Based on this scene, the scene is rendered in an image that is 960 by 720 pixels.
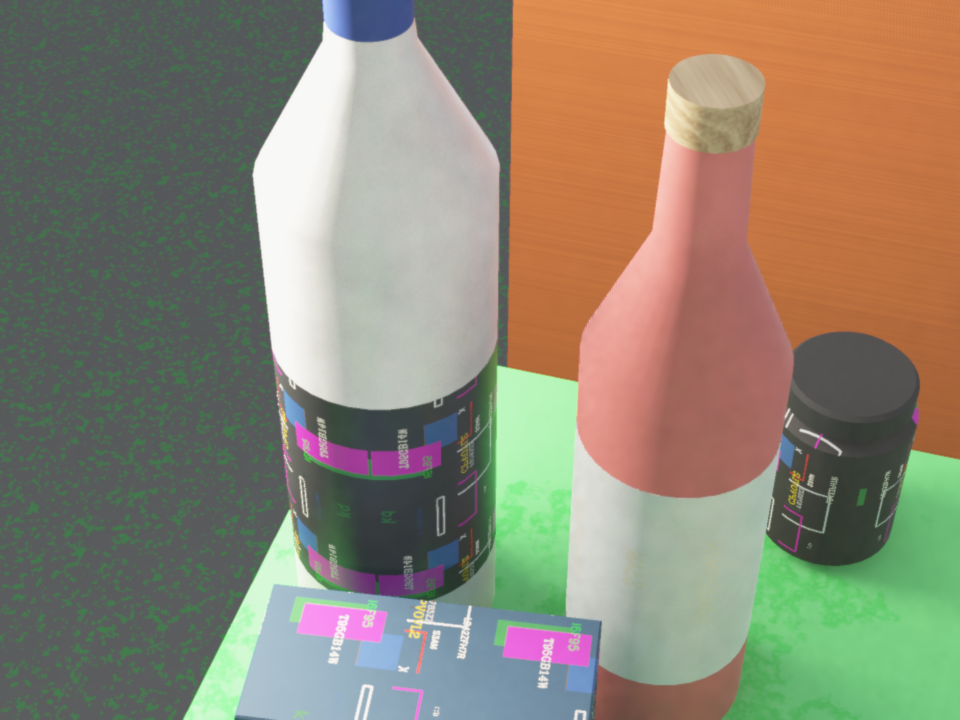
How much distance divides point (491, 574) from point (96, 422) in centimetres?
135.6

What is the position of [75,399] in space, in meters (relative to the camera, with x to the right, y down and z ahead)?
(-0.481, 0.047, 2.059)

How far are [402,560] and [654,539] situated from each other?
118 millimetres

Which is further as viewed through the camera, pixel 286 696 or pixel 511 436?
pixel 511 436

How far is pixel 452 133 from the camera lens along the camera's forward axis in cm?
59.3

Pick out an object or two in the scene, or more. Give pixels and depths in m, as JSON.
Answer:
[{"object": "bottle", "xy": [384, 315], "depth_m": 0.609}]

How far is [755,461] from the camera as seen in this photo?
0.615 m

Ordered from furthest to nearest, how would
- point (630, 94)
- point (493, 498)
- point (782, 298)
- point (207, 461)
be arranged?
1. point (207, 461)
2. point (782, 298)
3. point (630, 94)
4. point (493, 498)

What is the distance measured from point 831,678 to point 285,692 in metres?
0.245

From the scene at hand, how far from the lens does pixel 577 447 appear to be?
25.33 inches

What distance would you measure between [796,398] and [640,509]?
139 mm

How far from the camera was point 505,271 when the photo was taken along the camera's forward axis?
2232 millimetres

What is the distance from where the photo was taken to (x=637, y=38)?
1087 millimetres

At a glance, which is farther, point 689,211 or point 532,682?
point 532,682

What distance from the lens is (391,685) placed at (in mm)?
643

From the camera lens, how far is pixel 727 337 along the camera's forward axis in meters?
0.581

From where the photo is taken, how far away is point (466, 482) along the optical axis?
68.7 centimetres

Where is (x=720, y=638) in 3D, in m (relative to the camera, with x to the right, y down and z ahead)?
(0.094, 0.109, 0.679)
